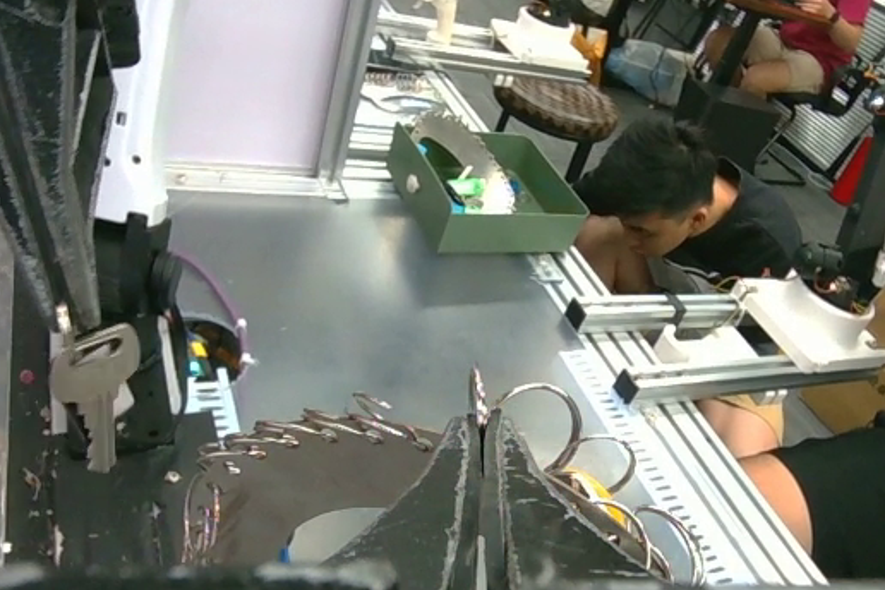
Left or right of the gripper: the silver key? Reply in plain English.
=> Left.
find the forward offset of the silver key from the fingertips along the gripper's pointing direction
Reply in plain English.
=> 3.3 cm.
